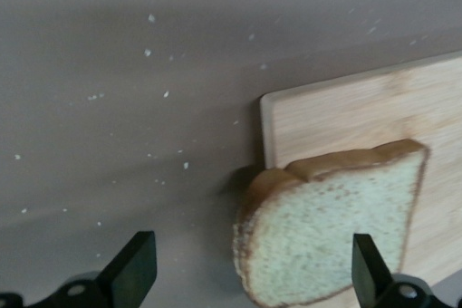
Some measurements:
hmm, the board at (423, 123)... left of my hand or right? right
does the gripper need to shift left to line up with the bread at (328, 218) no
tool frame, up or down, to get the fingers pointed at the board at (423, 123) up
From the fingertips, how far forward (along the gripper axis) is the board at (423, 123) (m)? 0.109 meters
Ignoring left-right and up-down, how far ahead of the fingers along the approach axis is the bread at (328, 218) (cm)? 6.2 centimeters
